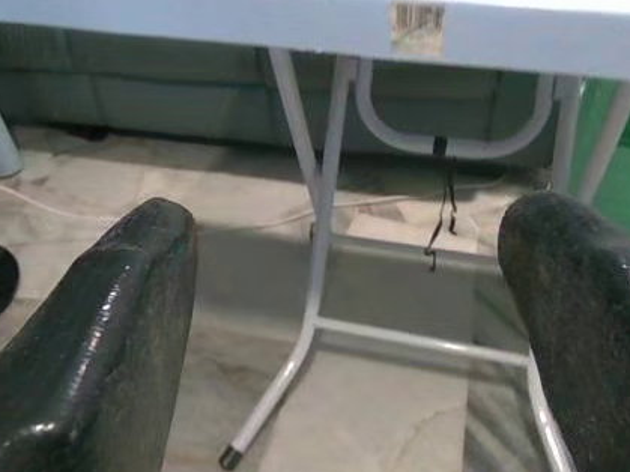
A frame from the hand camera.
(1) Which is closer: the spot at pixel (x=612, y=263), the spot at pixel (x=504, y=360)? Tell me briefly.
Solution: The spot at pixel (x=612, y=263).
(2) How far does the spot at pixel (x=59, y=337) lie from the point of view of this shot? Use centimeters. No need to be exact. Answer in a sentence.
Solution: It's roughly 6 cm from the lens.
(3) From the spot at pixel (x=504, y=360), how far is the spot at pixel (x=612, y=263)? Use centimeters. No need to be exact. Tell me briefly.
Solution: Roughly 93 cm.
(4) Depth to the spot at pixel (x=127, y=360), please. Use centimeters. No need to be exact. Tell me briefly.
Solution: About 7 cm from the camera.
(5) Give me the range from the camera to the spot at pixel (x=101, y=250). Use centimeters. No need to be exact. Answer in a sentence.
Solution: It's roughly 8 cm from the lens.
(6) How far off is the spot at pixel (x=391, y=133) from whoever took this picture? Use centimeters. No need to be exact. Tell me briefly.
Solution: Estimated at 91 cm.
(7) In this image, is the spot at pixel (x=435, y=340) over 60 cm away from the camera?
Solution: Yes
